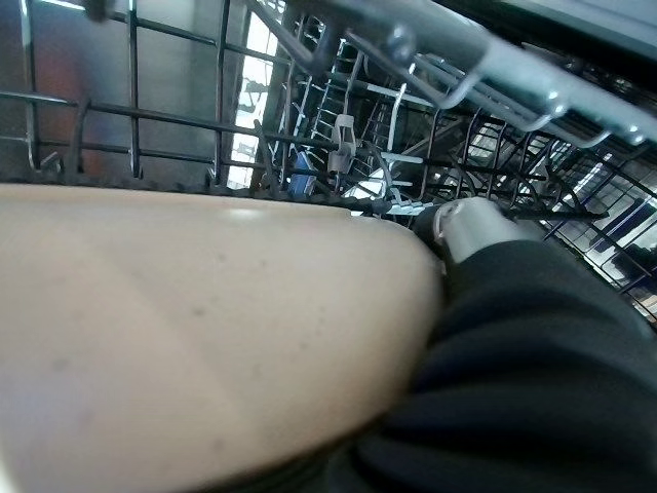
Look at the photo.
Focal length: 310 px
I'd like the distance from the camera to the point at [92, 468]. Give it in centimeters. Roughly is fine.
4 cm.

What's the z-distance of the point at [575, 414] from the camera, in centimeters? Roughly is fine.
4 cm.

Estimate how far the point at [92, 468] lies from the point at [575, 414] in the physical scene. Give it in centimeters. Roughly is fine.
6 cm.

Find the depth of the point at [528, 430]. Give it in centimeters. Roughly is fine.
4 cm.

What depth does the camera see the point at [528, 458] at, in centimeters? Roughly is fine.
4 cm.

How far from the camera would you say the point at [594, 428] is, in centimeters? Roughly is fine.
4 cm.

